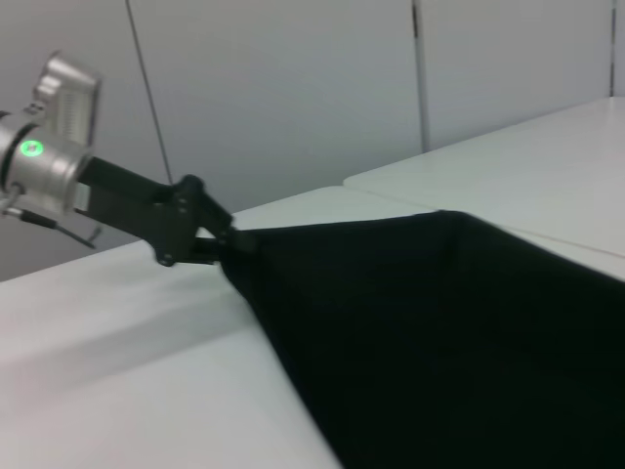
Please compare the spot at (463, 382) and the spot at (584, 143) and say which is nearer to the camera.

the spot at (463, 382)

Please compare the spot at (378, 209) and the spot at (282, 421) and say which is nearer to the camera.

the spot at (282, 421)

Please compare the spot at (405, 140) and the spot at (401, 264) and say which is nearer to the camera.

the spot at (401, 264)

